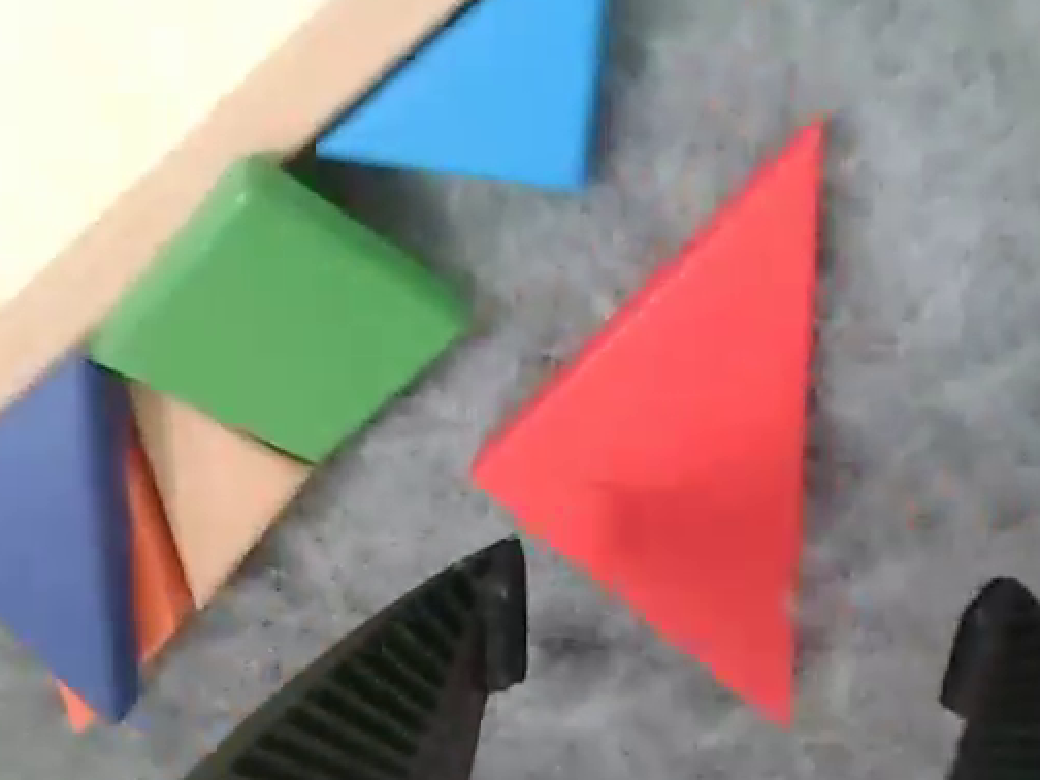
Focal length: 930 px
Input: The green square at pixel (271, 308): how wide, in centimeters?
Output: 3.6 centimeters
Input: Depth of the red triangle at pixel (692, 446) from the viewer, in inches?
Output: 5.5 inches
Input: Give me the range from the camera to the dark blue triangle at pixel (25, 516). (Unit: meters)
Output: 0.140 meters
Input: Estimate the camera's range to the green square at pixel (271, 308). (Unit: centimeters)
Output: 12.4 centimeters
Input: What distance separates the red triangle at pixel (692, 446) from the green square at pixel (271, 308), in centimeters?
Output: 6.2 centimeters
